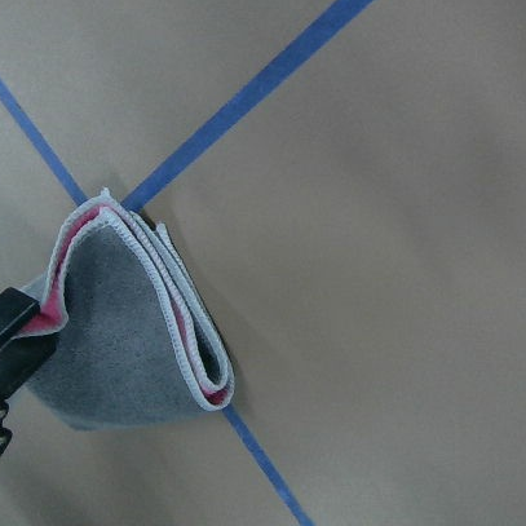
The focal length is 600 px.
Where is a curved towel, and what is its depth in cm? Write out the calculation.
Position in the image: (142, 358)
Edge pixels: (59, 232), (154, 421)
Apparent size = sqrt((154 - 59)^2 + (421 - 232)^2) = 212 px
True size: about 12.4 cm
Depth = focal length * true size / apparent size = 600 * 12.4 / 212 = 35.1 cm
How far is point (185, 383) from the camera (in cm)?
32.8
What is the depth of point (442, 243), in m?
0.257
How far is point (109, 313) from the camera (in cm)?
33.8
